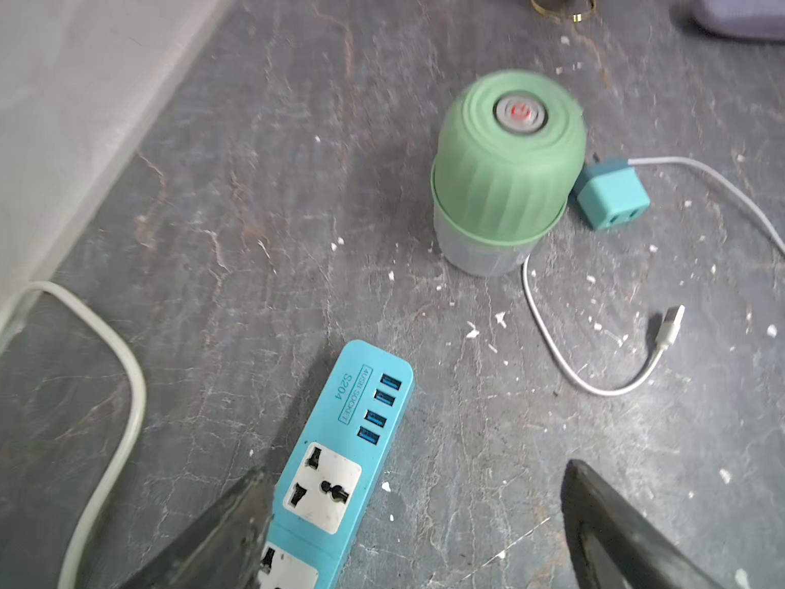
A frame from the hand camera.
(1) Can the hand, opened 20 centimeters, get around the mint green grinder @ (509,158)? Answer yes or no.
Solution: yes
